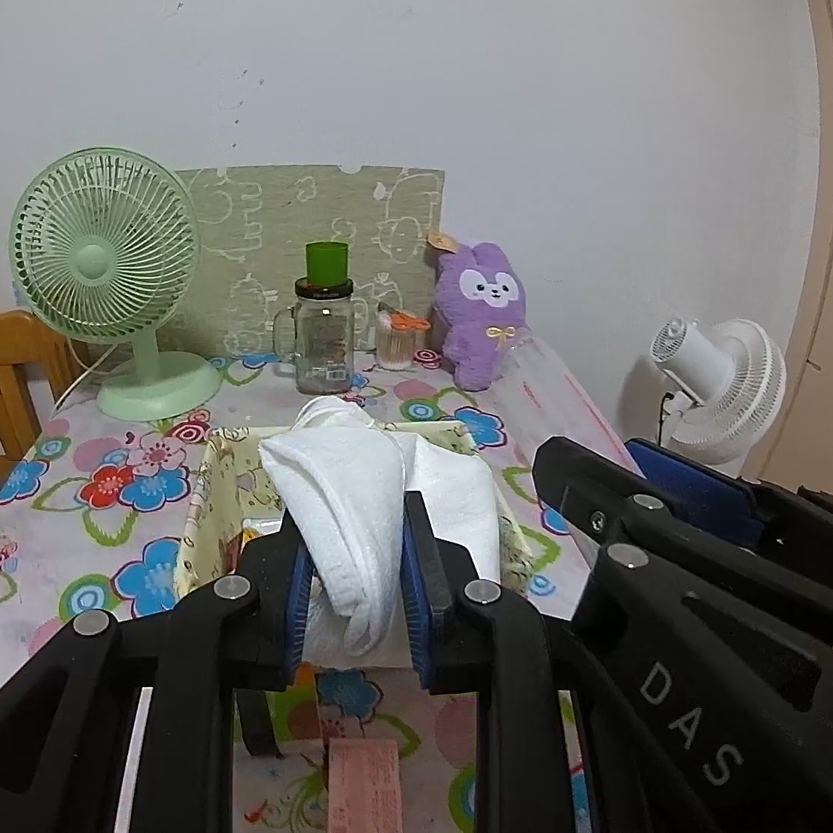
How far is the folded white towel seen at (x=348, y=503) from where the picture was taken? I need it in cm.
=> 9.5 cm.
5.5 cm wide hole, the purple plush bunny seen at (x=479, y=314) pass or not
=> nope
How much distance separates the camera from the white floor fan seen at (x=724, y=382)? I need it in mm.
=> Its depth is about 626 mm.
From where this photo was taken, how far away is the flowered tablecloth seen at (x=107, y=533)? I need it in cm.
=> Roughly 35.7 cm.
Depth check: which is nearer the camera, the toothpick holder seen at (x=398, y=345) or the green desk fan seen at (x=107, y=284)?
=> The green desk fan is closest.
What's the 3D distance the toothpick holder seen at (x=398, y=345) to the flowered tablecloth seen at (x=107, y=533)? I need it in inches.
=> 17.6 in or so.
